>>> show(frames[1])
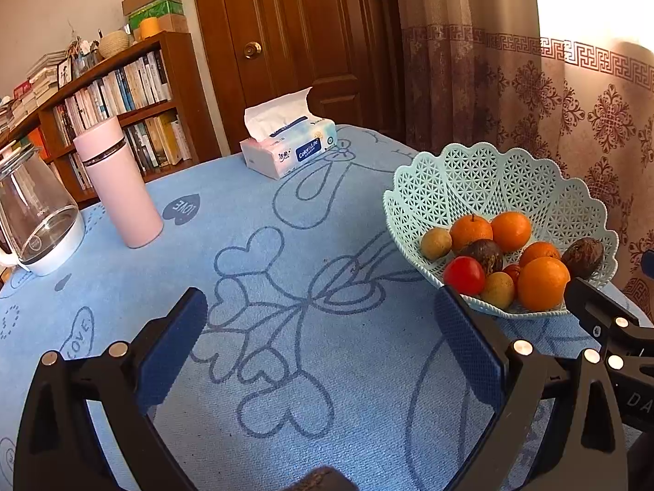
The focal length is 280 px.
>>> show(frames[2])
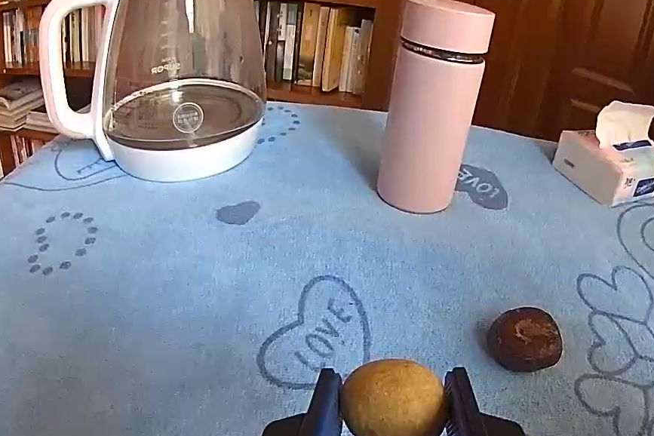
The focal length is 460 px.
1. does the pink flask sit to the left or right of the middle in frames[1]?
Left
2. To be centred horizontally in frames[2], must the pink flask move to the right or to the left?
Left
